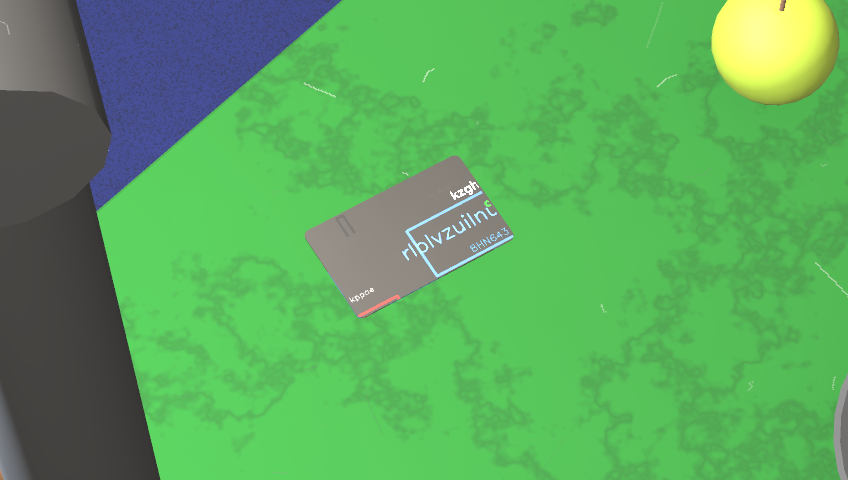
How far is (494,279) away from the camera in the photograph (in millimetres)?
1333

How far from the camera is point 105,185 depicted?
2157 mm

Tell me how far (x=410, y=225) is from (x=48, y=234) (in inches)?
23.44

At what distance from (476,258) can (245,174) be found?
0.120 m

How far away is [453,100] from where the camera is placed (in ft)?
4.533

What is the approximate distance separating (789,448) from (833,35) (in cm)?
20.3

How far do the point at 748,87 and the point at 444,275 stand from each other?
171 mm

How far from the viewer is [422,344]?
1316 mm

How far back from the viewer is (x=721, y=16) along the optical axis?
1356 mm

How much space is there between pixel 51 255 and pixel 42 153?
7.3 centimetres

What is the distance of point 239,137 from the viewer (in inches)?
53.98

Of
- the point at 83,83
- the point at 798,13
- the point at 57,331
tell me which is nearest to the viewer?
the point at 83,83

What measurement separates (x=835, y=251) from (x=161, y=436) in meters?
0.329

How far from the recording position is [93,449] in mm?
872

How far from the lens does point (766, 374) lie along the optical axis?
1.309 meters

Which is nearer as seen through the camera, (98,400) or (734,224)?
(98,400)

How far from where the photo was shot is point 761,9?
134.1 centimetres

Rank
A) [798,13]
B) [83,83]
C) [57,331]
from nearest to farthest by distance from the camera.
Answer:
[83,83], [57,331], [798,13]

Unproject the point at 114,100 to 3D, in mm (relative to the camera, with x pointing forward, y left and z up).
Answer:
(2194, 240, 108)

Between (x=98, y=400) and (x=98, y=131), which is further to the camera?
(x=98, y=400)

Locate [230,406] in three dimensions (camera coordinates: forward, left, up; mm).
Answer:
(1301, 89, -76)

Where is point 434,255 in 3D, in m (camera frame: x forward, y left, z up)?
(1.338, -0.005, -0.007)

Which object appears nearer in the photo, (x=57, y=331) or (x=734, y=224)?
(x=57, y=331)
